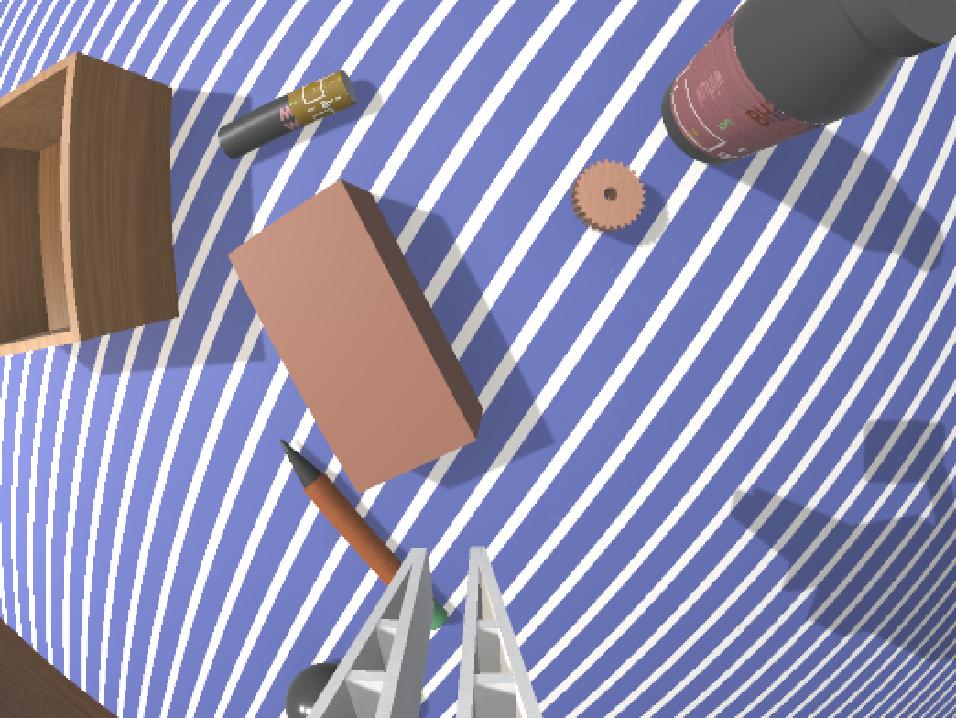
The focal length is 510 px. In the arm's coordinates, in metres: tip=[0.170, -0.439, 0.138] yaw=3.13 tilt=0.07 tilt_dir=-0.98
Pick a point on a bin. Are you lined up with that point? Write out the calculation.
Bin: pixel (96, 211)
Spot straight below the gripper: (492, 383)
Offset right in the image ≈ -0.164 m
Offset up in the image ≈ 0.098 m
Image right, in the arm's axes = (cos(yaw), sin(yaw)) = (cos(3.13), sin(3.13)) = (-1.000, 0.012)
Image up, in the arm's axes = (-sin(yaw), cos(yaw)) = (-0.012, -1.000)
Move = offset right * image right + offset up * image up = -0.164 * (-1.000, 0.012) + 0.098 * (-0.012, -1.000) = (0.163, -0.100) m
Target = tip + move = (0.170, -0.439) + (0.163, -0.100) = (0.333, -0.539) m
Distance to move = sqrt(0.163^2 + (-0.100)^2) = 0.191 m
Lined up (within 0.02 m)? 0.191 >= 0.02, so no
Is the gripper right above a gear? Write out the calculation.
Gear: pixel (618, 187)
Spot straight below the gripper: (492, 383)
Offset right in the image ≈ 0.055 m
Offset up in the image ≈ 0.087 m
Image right, in the arm's axes = (cos(yaw), sin(yaw)) = (cos(3.13), sin(3.13)) = (-1.000, 0.012)
Image up, in the arm's axes = (-sin(yaw), cos(yaw)) = (-0.012, -1.000)
Move = offset right * image right + offset up * image up = 0.055 * (-1.000, 0.012) + 0.087 * (-0.012, -1.000) = (-0.056, -0.086) m
Target = tip + move = (0.170, -0.439) + (-0.056, -0.086) = (0.114, -0.525) m
Distance to move = sqrt((-0.056)^2 + (-0.086)^2) = 0.103 m
Lined up (within 0.02 m)? 0.103 >= 0.02, so no
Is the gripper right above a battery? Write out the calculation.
Battery: pixel (288, 114)
Spot straight below the gripper: (492, 383)
Offset right in the image ≈ -0.085 m
Offset up in the image ≈ 0.131 m
Image right, in the arm's axes = (cos(yaw), sin(yaw)) = (cos(3.13), sin(3.13)) = (-1.000, 0.012)
Image up, in the arm's axes = (-sin(yaw), cos(yaw)) = (-0.012, -1.000)
Move = offset right * image right + offset up * image up = -0.085 * (-1.000, 0.012) + 0.131 * (-0.012, -1.000) = (0.083, -0.132) m
Target = tip + move = (0.170, -0.439) + (0.083, -0.132) = (0.253, -0.571) m
Distance to move = sqrt(0.083^2 + (-0.132)^2) = 0.156 m
Lined up (within 0.02 m)? 0.156 >= 0.02, so no
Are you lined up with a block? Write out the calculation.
Block: pixel (358, 336)
Spot straight below the gripper: (492, 383)
Offset right in the image ≈ -0.048 m
Offset up in the image ≈ 0.030 m
Image right, in the arm's axes = (cos(yaw), sin(yaw)) = (cos(3.13), sin(3.13)) = (-1.000, 0.012)
Image up, in the arm's axes = (-sin(yaw), cos(yaw)) = (-0.012, -1.000)
Move = offset right * image right + offset up * image up = -0.048 * (-1.000, 0.012) + 0.030 * (-0.012, -1.000) = (0.048, -0.031) m
Target = tip + move = (0.170, -0.439) + (0.048, -0.031) = (0.218, -0.470) m
Distance to move = sqrt(0.048^2 + (-0.031)^2) = 0.057 m
Lined up (within 0.02 m)? 0.057 >= 0.02, so no
